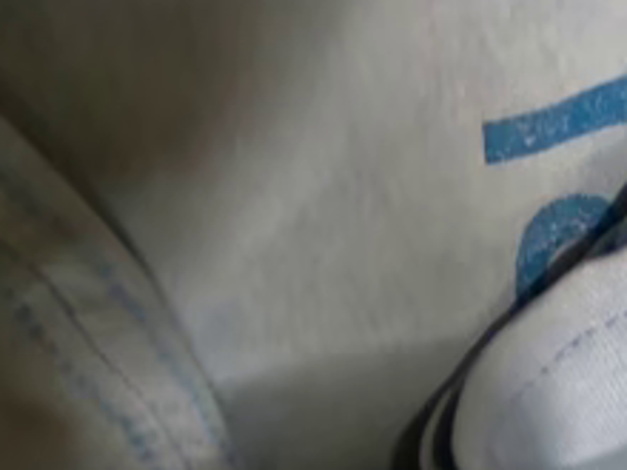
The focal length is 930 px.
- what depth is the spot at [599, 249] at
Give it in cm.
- 10.6 centimetres from the camera.
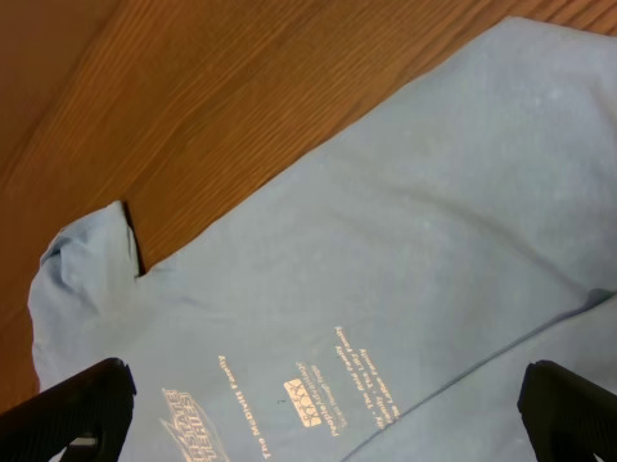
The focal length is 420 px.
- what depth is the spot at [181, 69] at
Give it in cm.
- 39.2 centimetres from the camera.
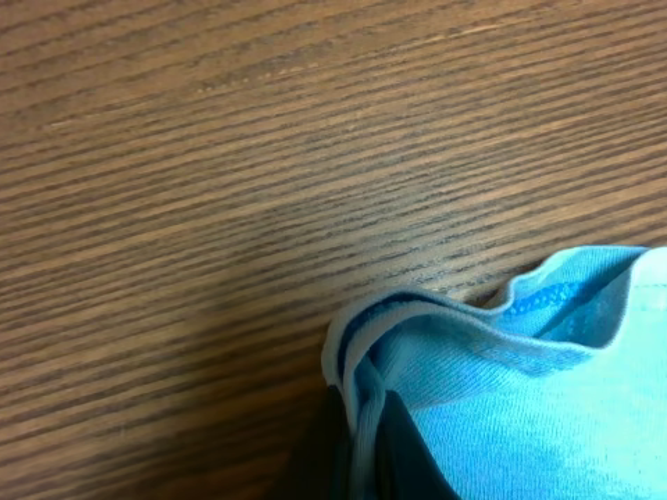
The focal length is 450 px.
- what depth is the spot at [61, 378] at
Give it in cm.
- 10.8 centimetres from the camera.
